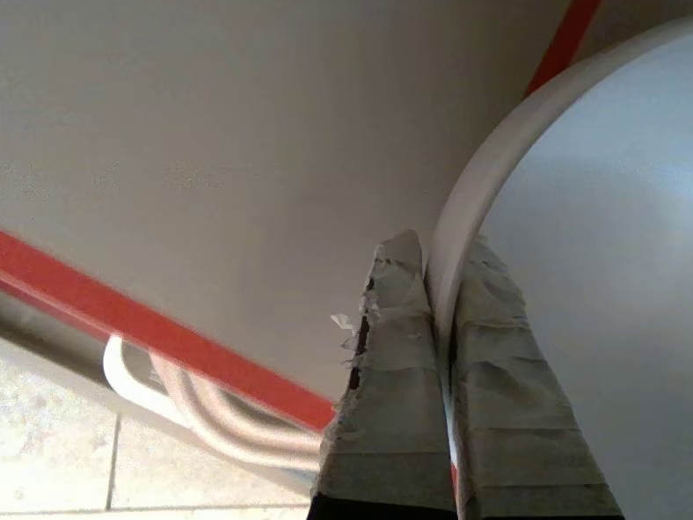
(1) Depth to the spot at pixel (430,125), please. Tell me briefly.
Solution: Relative to the camera, the spot at pixel (430,125) sits at a depth of 169 millimeters.
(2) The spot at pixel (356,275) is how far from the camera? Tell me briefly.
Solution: From where the picture was taken, the spot at pixel (356,275) is about 162 millimeters away.
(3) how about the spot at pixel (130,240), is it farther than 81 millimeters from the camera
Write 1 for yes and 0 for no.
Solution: 1
